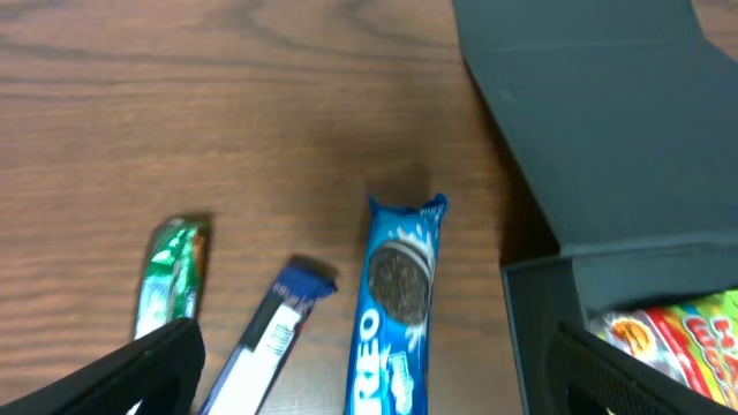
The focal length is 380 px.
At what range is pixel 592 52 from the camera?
0.943 ft

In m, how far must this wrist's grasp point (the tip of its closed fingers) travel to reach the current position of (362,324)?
0.119

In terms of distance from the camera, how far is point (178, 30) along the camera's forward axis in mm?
283

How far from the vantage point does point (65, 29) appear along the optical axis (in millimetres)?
279

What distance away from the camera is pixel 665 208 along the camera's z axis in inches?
7.53

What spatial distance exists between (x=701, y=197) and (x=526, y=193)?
9.6cm

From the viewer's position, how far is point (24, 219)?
24.6 centimetres

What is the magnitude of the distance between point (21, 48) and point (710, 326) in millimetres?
510

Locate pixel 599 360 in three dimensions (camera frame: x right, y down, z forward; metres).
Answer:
(0.045, 0.030, 0.074)

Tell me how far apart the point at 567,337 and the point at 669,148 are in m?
0.199

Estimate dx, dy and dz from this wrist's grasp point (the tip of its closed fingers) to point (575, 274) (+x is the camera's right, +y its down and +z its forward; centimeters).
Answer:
(9.7, -0.2, 7.9)

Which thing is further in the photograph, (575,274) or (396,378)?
(396,378)

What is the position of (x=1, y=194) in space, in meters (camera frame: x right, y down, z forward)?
(-0.249, -0.009, 0.249)

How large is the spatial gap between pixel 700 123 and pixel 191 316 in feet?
1.113

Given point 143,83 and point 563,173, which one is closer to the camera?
point 563,173

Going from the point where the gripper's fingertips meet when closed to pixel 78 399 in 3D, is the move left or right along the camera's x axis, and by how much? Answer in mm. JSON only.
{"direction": "left", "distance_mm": 45}

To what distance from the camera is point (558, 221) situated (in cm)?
18.5

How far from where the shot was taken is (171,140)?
263 mm

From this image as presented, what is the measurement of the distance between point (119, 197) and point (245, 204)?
85mm

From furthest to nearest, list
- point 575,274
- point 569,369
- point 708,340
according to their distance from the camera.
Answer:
point 708,340, point 575,274, point 569,369

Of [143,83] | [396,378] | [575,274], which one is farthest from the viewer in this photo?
[143,83]

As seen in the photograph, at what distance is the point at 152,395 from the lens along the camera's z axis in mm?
78

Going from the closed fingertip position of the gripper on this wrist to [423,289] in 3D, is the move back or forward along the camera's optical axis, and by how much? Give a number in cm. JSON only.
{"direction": "forward", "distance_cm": 11.3}

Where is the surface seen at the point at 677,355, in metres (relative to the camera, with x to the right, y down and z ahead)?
(0.182, 0.088, 0.221)

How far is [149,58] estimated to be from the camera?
0.277 m

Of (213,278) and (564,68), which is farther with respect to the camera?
(564,68)

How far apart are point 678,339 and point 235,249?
0.282 m
